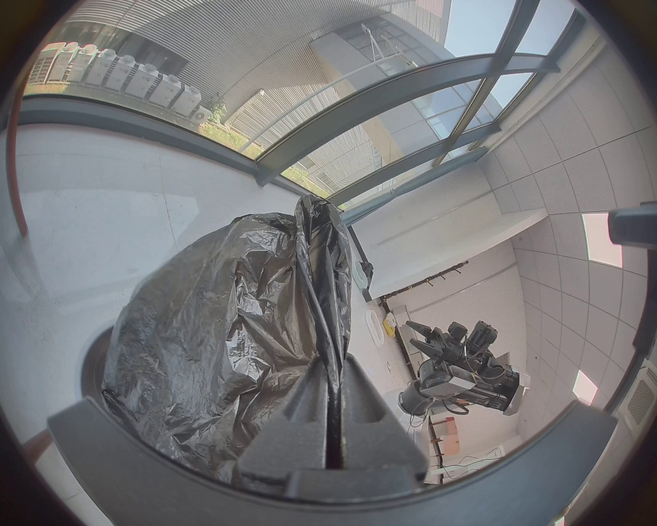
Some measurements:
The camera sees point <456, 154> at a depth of 228.1 cm.
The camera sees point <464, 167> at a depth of 243.7 cm.
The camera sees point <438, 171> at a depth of 240.2 cm.
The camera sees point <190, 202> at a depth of 56.0 cm.
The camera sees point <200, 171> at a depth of 65.0 cm.
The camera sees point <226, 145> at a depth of 78.7 cm.
